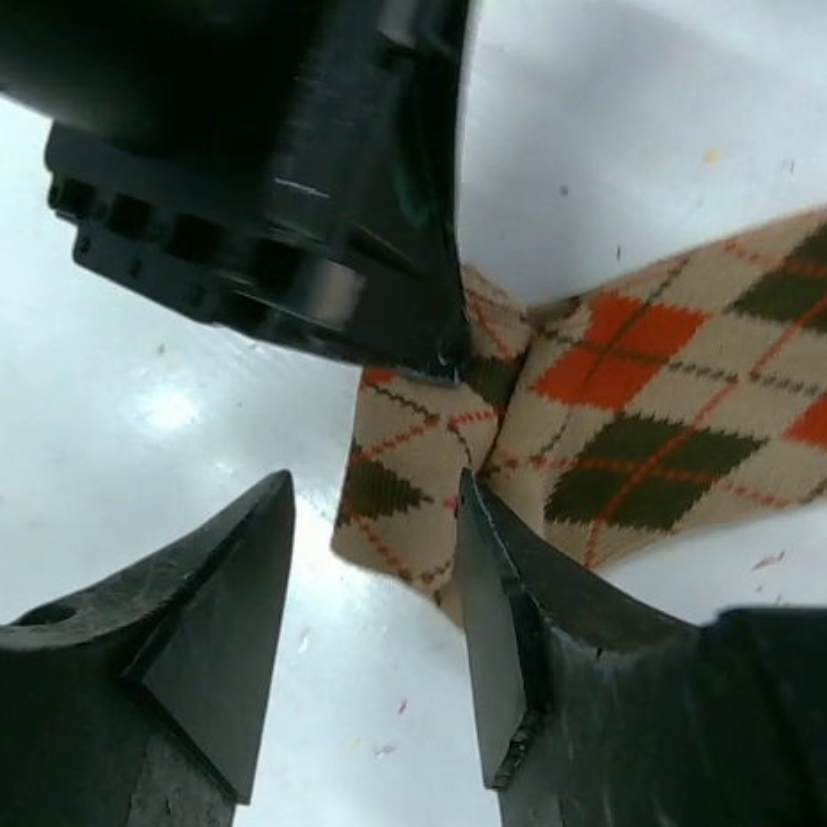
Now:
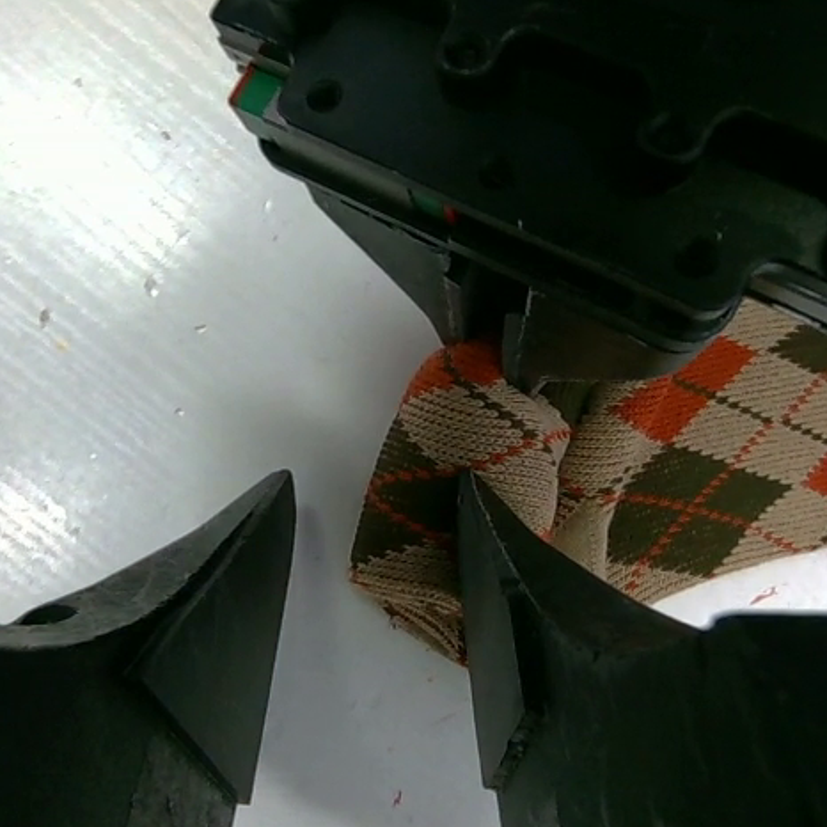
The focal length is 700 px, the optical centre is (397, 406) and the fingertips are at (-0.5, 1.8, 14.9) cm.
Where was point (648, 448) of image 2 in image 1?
[597, 418]
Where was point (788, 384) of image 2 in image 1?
[752, 340]
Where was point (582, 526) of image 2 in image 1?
[519, 490]
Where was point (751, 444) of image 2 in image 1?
[714, 404]
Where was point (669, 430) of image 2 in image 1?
[619, 400]
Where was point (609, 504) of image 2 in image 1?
[541, 469]
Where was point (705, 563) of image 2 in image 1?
[664, 519]
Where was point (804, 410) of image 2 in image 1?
[776, 364]
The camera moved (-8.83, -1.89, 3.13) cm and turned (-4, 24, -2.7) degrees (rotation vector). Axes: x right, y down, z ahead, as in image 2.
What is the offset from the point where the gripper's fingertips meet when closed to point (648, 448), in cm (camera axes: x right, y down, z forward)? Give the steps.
Match in image 1: (597, 418)
Lens distortion: small
With the camera's turn undone = (597, 418) rotated by (4, -24, 2.7) degrees = (298, 371)
Shift in x = 298 - 648 = -350 px
Pixels from centre = 298 - 397 = -99 px
Depth = (focal length * move right - pixels from centre * move ahead) / shift = (700 * (-8.83) - (-99) * 3.13) / (-350) = (-6181 - (-309.87)) / (-350) = -5871.13 / (-350) = 16.8 cm
Right of the camera = (x - centre x) * depth / focal length = (648 - 397) * 16.8 / 700 = 6.0 cm
Down from the camera = (y - centre y) * depth / focal length = (448 - 406) * 16.8 / 700 = 1.0 cm
From the fingertips = (right, down, depth) - fingertips = (6.0, 1.0, 16.8) - (-0.5, 1.8, 14.9) = (6.5, -0.8, 1.9) cm
Would the fingertips close on that exact spot? no
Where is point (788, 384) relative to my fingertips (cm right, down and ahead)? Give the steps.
Match in image 1: (752, 340)
Lens distortion: small
With the camera's turn undone = (752, 340) rotated by (4, -24, 2.7) degrees = (437, 308)
Shift in x = 437 - 788 = -351 px
Pixels from centre = 437 - 397 = 40 px
Depth = (focal length * move right - pixels from centre * move ahead) / shift = (700 * (-8.83) - 40 * 3.13) / (-351) = (-6181 - 125.2) / (-351) = -6306.2 / (-351) = 18.0 cm
Right of the camera = (x - centre x) * depth / focal length = (788 - 397) * 18.0 / 700 = 10.1 cm
Down from the camera = (y - centre y) * depth / focal length = (384 - 406) * 18.0 / 700 = -0.6 cm
From the fingertips = (right, down, depth) - fingertips = (10.1, -0.6, 18.0) - (-0.5, 1.8, 14.9) = (10.6, -2.4, 3.1) cm
Would the fingertips close on that exact spot? no
